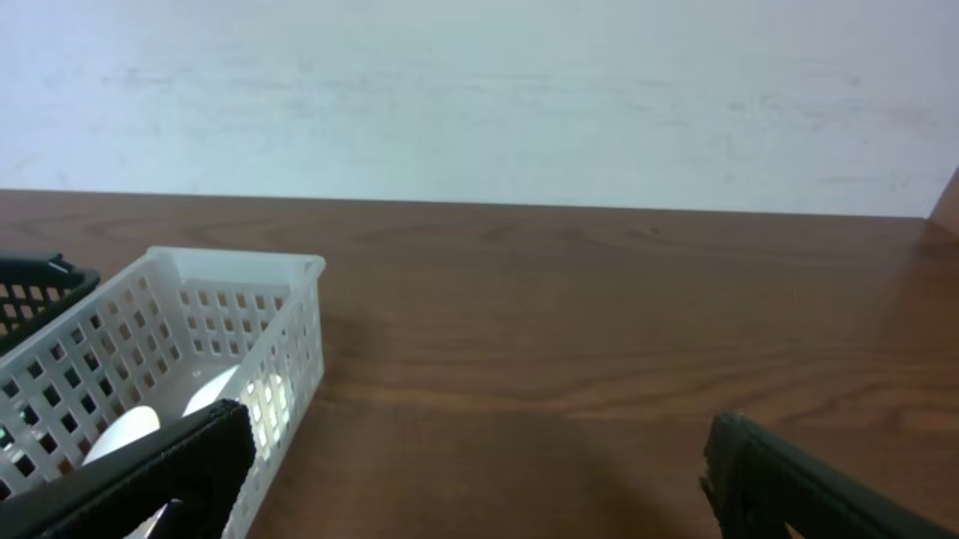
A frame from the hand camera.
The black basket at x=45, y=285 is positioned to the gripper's left.
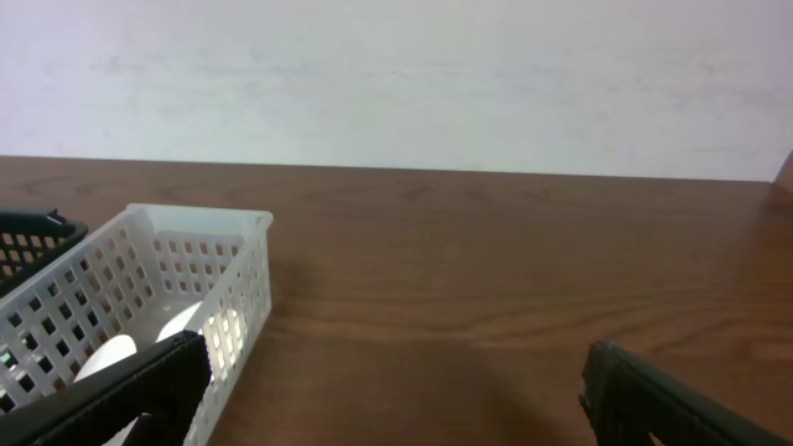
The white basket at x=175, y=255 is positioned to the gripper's left.
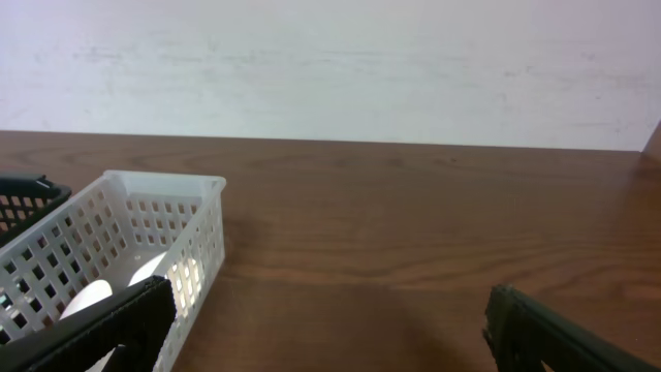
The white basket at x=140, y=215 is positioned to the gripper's left.
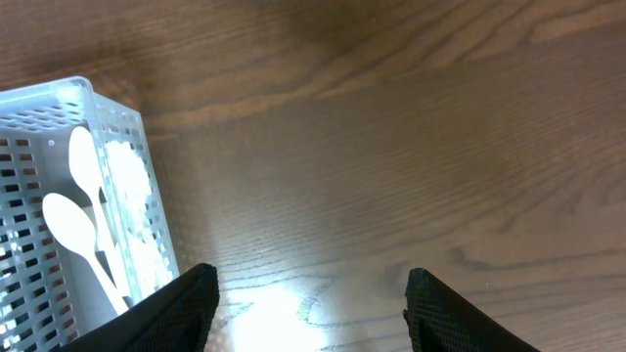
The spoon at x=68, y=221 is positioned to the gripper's left.
